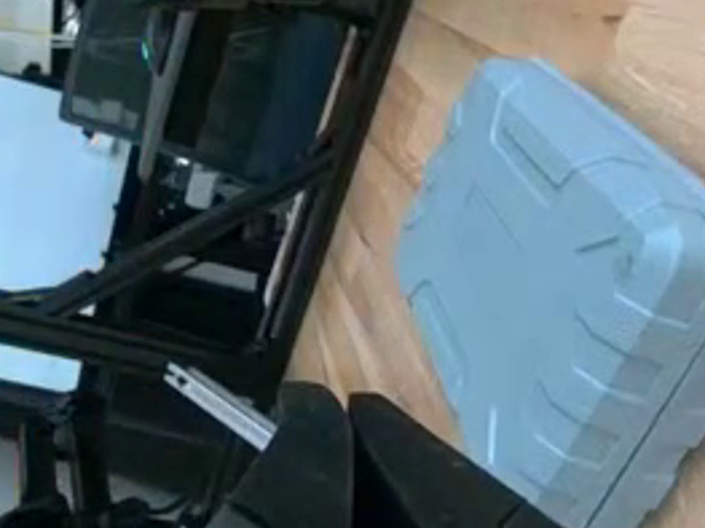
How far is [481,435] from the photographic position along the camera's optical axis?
309 millimetres

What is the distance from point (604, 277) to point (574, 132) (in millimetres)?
71

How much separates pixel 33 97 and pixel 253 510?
3.749 meters

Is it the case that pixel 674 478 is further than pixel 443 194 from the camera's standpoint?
No

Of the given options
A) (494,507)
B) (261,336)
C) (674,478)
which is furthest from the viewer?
(261,336)

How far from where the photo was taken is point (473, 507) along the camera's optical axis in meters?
0.074

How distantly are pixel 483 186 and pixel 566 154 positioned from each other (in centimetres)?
5.7

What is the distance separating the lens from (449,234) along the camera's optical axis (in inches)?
14.81

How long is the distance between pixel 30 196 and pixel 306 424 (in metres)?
3.403

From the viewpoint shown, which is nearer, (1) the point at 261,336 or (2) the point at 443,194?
(2) the point at 443,194

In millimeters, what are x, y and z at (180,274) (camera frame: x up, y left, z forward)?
(-11, 174, 867)

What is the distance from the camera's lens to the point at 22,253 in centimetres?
310.8

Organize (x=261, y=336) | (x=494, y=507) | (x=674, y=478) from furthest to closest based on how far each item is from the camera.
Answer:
(x=261, y=336) → (x=674, y=478) → (x=494, y=507)

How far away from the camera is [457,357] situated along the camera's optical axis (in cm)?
33.9

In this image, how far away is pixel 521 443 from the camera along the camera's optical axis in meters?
0.283

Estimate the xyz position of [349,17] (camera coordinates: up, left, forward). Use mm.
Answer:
(199, 4, 711)

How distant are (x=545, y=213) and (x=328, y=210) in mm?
460

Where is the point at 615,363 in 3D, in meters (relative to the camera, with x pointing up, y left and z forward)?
(-0.028, -0.074, 0.255)

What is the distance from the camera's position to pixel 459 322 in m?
0.344

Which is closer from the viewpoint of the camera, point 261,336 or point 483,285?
point 483,285

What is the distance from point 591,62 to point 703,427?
193 mm

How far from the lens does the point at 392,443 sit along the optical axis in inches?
3.48

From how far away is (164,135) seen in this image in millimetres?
1202
